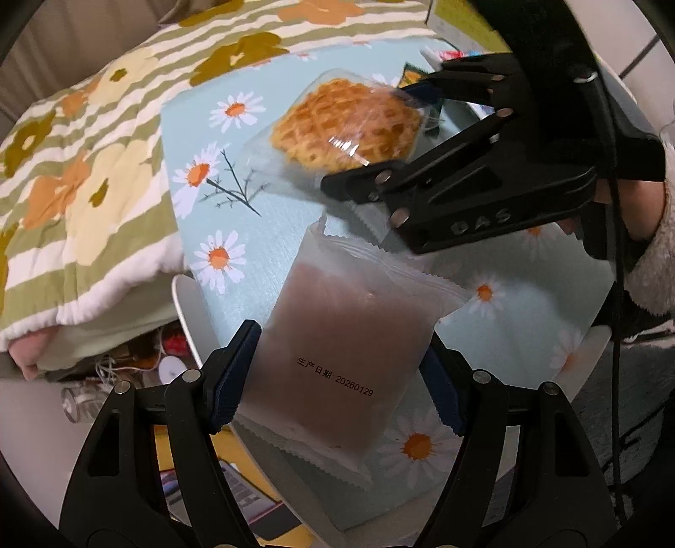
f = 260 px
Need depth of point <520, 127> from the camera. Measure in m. 0.071 m
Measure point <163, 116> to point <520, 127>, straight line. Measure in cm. 29.2 cm
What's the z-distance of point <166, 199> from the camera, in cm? 34.2 cm
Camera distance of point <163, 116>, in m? 0.191 m
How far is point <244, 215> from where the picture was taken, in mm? 165 mm
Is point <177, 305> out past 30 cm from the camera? no
